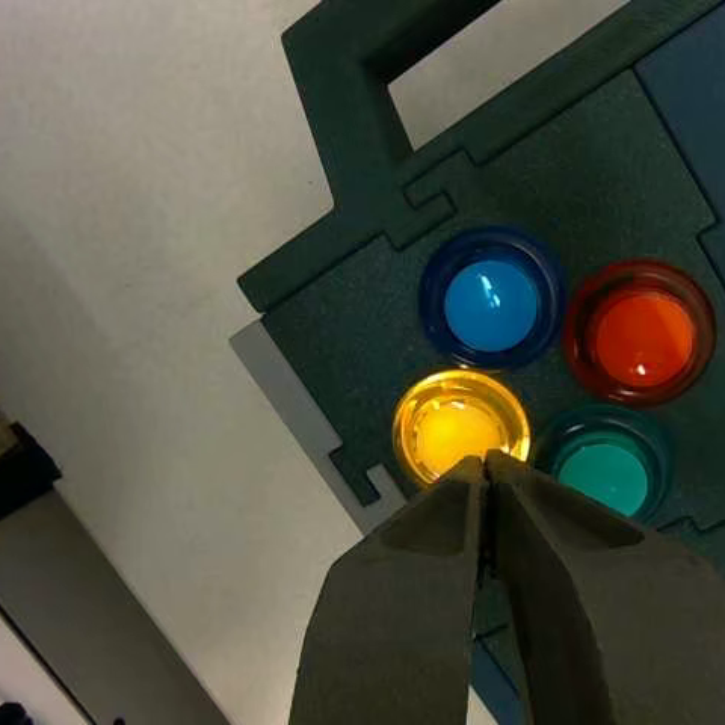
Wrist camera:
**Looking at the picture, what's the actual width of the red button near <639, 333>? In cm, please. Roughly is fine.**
Around 3 centimeters

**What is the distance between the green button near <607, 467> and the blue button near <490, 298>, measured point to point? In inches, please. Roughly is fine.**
Around 2 inches

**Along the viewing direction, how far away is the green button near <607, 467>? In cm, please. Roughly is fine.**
Around 14 centimeters

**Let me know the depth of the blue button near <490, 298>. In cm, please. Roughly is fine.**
Around 14 centimeters

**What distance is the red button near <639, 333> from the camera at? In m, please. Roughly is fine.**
Around 0.14 meters

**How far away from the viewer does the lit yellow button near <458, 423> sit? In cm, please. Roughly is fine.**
Around 15 centimeters

